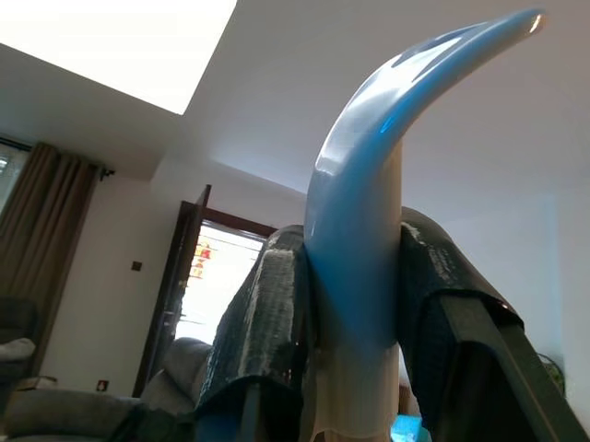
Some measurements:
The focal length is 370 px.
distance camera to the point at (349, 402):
92 mm
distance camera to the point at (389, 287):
74 mm
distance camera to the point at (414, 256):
70 mm
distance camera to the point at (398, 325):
77 mm
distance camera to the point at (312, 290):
76 mm
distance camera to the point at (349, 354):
88 mm
